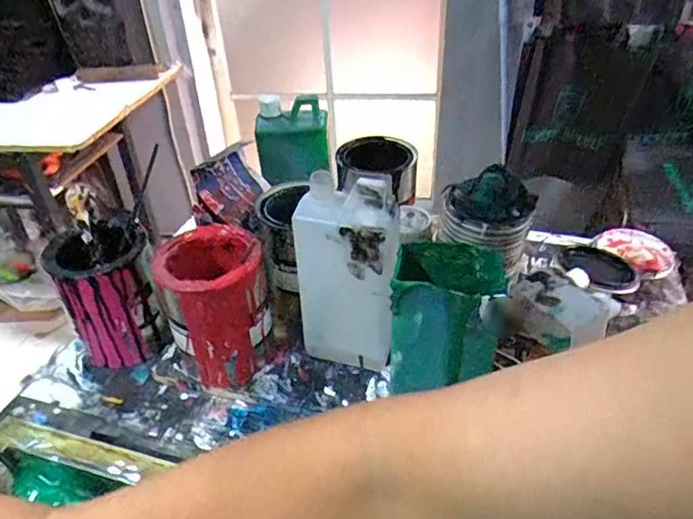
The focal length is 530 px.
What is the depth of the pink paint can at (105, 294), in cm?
62.0
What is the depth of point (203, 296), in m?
0.533
